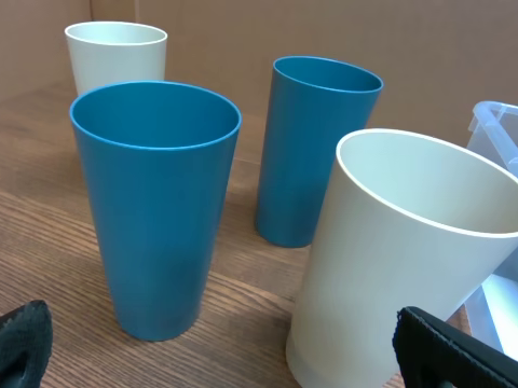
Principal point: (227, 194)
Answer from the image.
If the gripper's fingertips are the origin and the axes are the camera's (x right, y down, z forward), what are the light blue cup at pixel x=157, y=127's coordinates in centimeters? [-4.6, -7.9, 14.2]
